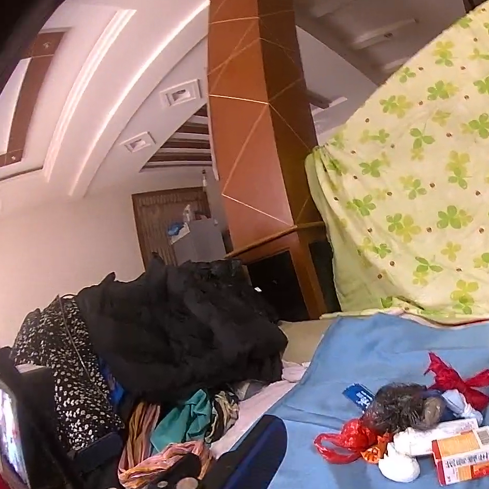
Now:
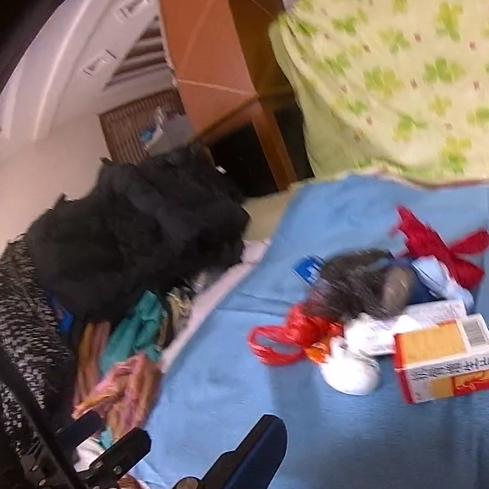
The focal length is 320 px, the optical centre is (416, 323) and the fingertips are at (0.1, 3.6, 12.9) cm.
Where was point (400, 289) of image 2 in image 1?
[435, 411]
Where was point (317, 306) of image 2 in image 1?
[372, 421]
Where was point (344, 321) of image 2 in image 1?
[394, 433]
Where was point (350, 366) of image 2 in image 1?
[401, 461]
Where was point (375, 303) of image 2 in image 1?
[419, 420]
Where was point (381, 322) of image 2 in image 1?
[421, 433]
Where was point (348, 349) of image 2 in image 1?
[398, 451]
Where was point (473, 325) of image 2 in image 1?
[483, 433]
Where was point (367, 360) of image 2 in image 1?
[412, 458]
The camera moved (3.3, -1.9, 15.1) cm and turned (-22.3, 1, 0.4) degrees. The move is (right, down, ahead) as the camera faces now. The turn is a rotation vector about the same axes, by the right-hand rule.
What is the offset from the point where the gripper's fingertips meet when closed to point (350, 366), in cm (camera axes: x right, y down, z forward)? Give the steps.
Match in image 1: (401, 461)
Lens distortion: small
Without the rotation = (401, 461) rotated by (22.3, -1, -0.4) degrees = (397, 329)
Parallax in x = 397 − 350 = 47 px
Pixels from centre = 397 − 416 = -19 px
Depth = (focal length × move right − pixels from centre × move ahead) ÷ parallax = (320 × 3.3 − (-19) × 15.1) ÷ 47 = (1056 − (-286.9)) ÷ 47 = 1342.9 ÷ 47 = 28.6 cm
Right of the camera ≈ -6.0 cm
Down from the camera ≈ 4.0 cm
Offset = (right, down, depth) − fingertips = (-6.0, 4.0, 28.6) − (0.1, 3.6, 12.9) = (-6.1, 0.4, 15.7) cm
Between the fingers? no
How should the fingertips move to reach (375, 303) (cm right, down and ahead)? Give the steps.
Match in image 1: (419, 420)
Lens distortion: small
Without the rotation = (419, 420) rotated by (22.3, -1, -0.4) degrees = (414, 293)
Parallax in x = 414 − 375 = 39 px
Pixels from centre = 414 − 416 = -2 px
Depth = (focal length × move right − pixels from centre × move ahead) ÷ parallax = (320 × 3.3 − (-2) × 15.1) ÷ 39 = (1056 − (-30.2)) ÷ 39 = 1086.2 ÷ 39 = 27.9 cm
Right of the camera = (x − centre x) × depth ÷ focal length = (375 − 416) × 27.9 ÷ 320 = -3.6 cm
Down from the camera = (y − centre y) × depth ÷ focal length = (303 − 323) × 27.9 ÷ 320 = -1.7 cm
Offset = (right, down, depth) − fingertips = (-3.6, -1.7, 27.9) − (0.1, 3.6, 12.9) = (-3.7, -5.3, 15.0) cm
Between the fingers? no
